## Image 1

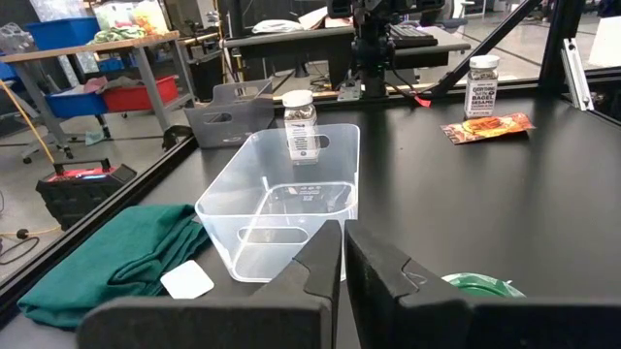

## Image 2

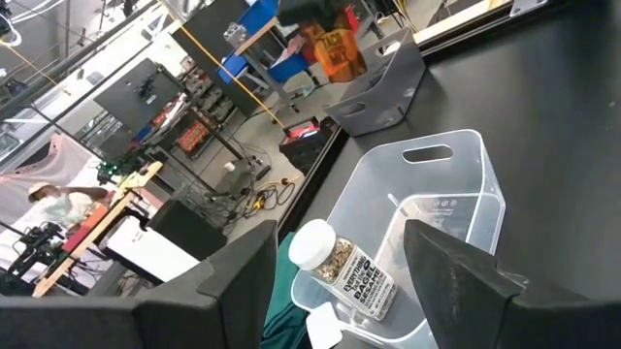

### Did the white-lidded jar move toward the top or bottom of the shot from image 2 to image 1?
top

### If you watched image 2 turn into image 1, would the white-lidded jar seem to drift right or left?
right

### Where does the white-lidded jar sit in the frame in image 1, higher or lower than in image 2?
higher

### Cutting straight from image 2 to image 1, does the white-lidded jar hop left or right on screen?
right

